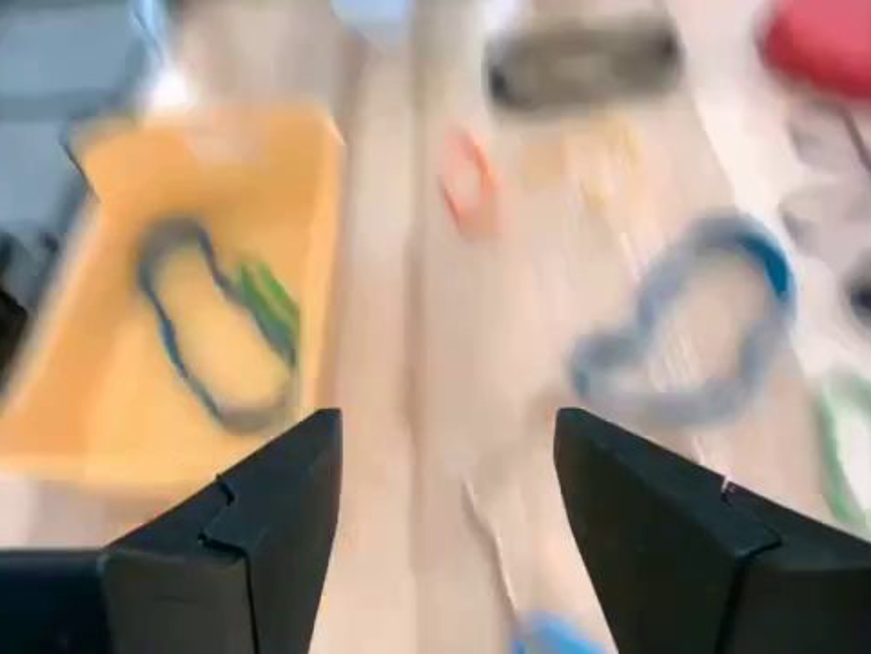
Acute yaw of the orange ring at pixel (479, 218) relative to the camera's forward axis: 7 deg
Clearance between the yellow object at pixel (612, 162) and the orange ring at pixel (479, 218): 4.9 cm
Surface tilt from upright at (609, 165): 90 deg
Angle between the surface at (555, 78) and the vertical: 89 deg
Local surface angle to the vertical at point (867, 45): 85 deg
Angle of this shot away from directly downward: 33 deg
